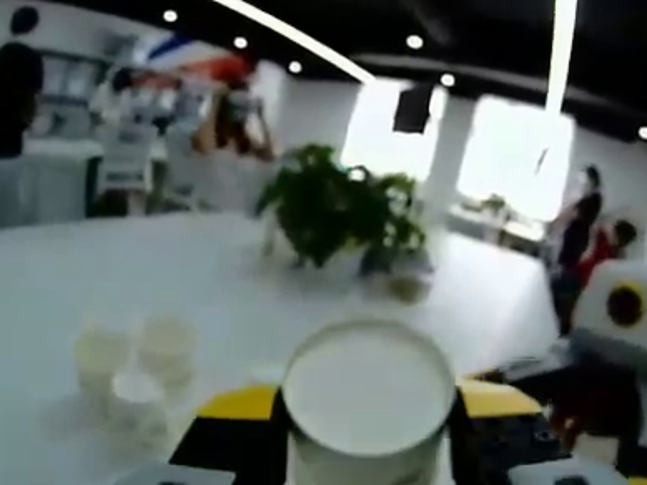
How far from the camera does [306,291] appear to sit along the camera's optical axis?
76.9 centimetres

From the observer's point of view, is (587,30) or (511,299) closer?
(511,299)

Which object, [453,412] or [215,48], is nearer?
[453,412]

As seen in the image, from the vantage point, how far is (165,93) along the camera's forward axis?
452.8 centimetres

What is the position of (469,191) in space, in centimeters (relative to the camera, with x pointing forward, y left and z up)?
(526.5, -232.5, 80.9)

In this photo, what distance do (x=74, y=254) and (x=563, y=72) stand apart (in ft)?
14.040

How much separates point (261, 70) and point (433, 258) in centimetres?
585.6

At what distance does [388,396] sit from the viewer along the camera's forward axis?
3.78 inches

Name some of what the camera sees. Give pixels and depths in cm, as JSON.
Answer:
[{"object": "paper cup", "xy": [368, 429], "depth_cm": 8.8}]

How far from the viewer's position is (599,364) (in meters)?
0.168

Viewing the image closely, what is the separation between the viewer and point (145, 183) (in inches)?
105.27

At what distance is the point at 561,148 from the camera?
14.458 feet

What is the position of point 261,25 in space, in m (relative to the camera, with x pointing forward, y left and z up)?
(5.234, 1.150, 3.721)

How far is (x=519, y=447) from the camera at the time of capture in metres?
0.068

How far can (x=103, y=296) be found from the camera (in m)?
0.535

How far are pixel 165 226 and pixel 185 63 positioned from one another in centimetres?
498.5

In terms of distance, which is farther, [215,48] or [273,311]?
[215,48]

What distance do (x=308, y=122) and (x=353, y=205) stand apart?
6.241m
